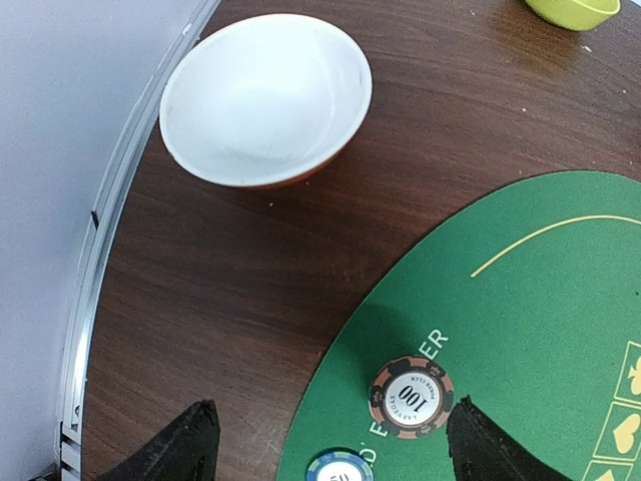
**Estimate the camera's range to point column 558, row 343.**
roughly 0.177 m

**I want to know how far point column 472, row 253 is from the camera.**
roughly 0.192 m

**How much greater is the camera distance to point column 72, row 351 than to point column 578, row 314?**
roughly 0.030 m

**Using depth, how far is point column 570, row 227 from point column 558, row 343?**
roughly 0.078 m

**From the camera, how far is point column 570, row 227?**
roughly 0.191 m

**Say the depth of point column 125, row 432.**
roughly 0.182 m

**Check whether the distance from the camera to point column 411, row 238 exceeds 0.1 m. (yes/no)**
yes

